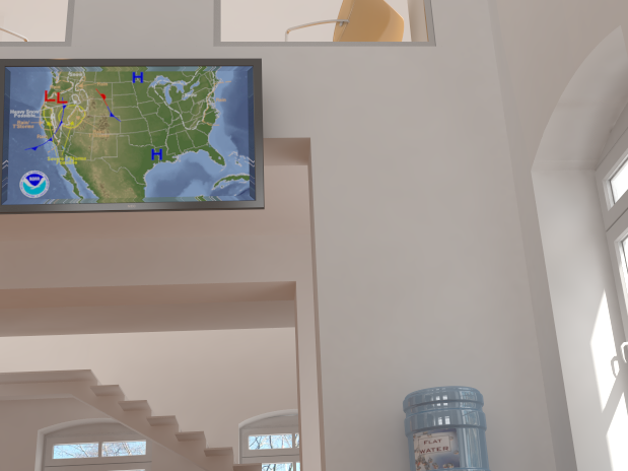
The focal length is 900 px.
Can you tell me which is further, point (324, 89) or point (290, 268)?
point (290, 268)

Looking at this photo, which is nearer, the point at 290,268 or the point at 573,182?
the point at 573,182

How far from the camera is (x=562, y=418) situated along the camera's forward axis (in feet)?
14.0

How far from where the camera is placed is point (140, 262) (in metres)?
7.25

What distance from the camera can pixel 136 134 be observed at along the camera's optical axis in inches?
187

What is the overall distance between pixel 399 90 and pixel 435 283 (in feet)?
3.85

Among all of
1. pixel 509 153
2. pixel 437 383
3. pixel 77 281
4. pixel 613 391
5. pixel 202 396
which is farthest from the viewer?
pixel 202 396

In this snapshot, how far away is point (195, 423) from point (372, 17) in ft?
21.8

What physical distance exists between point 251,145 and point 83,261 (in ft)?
9.65

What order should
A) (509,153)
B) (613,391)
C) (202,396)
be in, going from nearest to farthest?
(613,391) < (509,153) < (202,396)

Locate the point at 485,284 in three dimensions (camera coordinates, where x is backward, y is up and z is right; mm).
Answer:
(-4716, -259, 903)

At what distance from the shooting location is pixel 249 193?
4.76m

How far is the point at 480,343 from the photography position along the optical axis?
460cm

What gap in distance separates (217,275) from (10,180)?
2.74m

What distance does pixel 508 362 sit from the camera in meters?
4.57

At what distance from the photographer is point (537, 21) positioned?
445cm

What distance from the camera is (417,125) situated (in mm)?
5053

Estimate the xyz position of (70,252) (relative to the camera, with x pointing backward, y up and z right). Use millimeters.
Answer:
(-7258, -130, -1934)

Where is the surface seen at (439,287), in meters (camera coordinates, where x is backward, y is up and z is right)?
(-4.70, -0.27, 0.66)

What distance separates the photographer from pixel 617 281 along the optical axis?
4362 millimetres

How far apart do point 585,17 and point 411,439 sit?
6.62 feet

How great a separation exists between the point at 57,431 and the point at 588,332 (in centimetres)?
815
